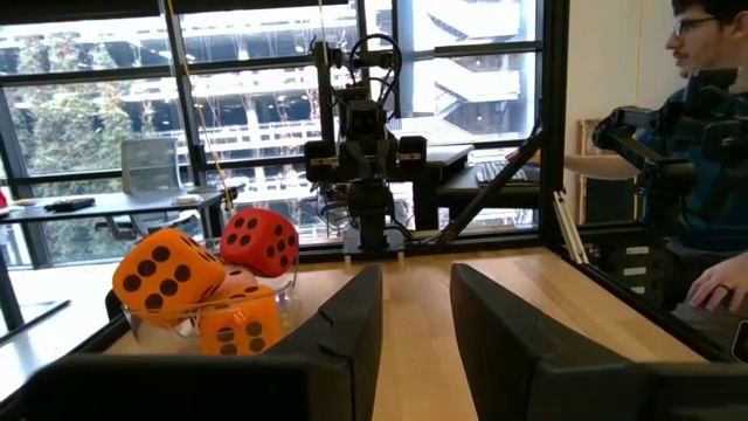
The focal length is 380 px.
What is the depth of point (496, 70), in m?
2.804
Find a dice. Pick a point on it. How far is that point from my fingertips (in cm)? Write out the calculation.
Where the fingertips would meet: at (412, 280), depth ≈ 11.0 cm
Dice: at (261, 237), depth ≈ 51.1 cm
Forward = object depth - fingertip depth = 51.1 - 11.0 = 40.1 cm
Right of the fingertips ≈ -16.7 cm
Down from the fingertips ≈ 1.3 cm
Straight-line distance = √(forward² + right² + down²) = √(40.1² + (-16.7)² + 1.3²) = 43.5 cm
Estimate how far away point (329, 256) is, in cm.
77.4
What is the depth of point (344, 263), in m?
0.747
